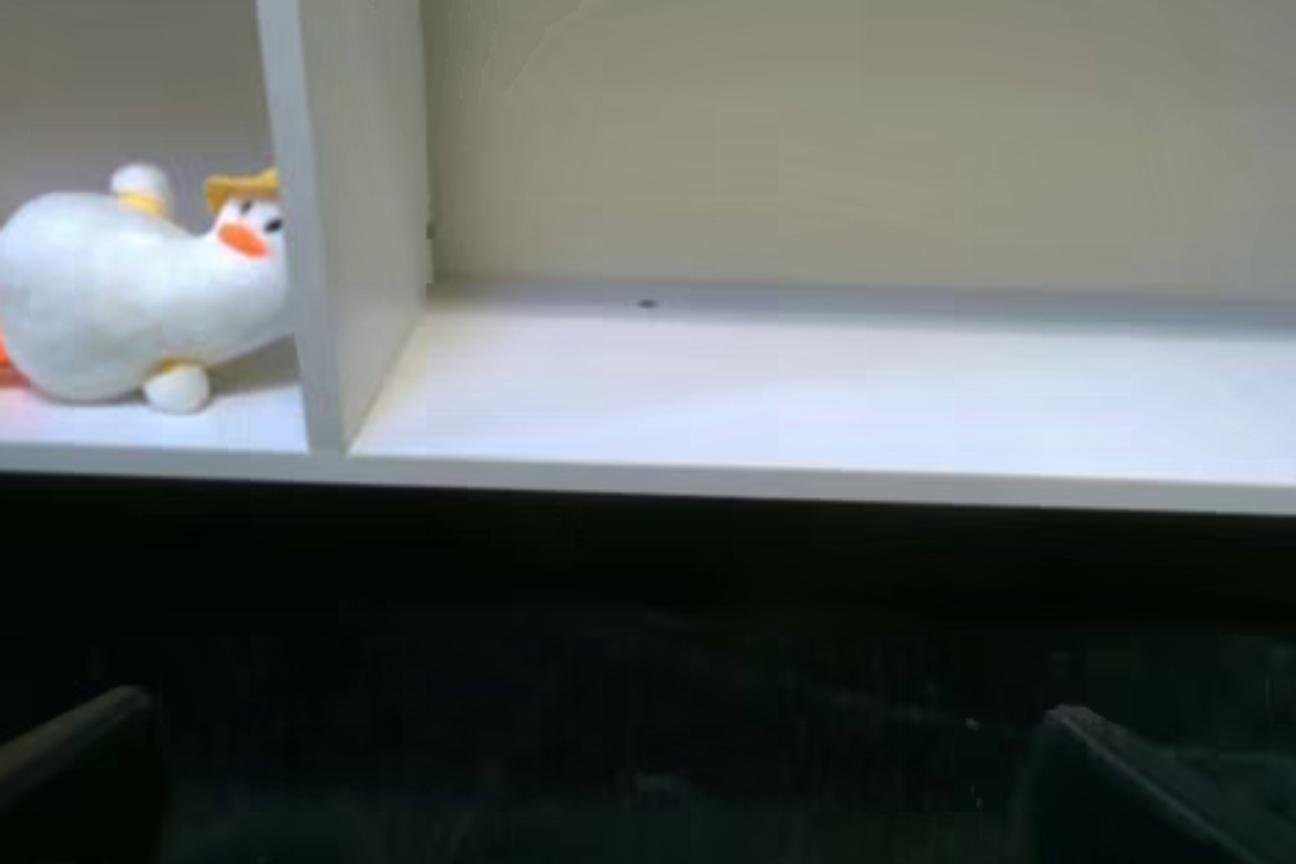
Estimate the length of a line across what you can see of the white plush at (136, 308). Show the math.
Physical span ~ 6.5 cm
Opposite edges: (134, 388), (140, 212)
Apparent span = sqrt((140 - 134)**2 + (388 - 212)**2) = 176 px
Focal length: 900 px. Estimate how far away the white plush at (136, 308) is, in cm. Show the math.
Depth = focal length * physical span / apparent span = 900 * 6.5 / 176 = 33.2 cm
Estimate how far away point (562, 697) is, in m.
0.33
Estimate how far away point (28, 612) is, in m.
0.36
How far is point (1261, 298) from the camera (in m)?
0.49
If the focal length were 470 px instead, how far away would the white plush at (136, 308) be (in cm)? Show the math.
Depth = focal length * physical span / apparent span = 470 * 6.5 / 176 = 17.4 cm
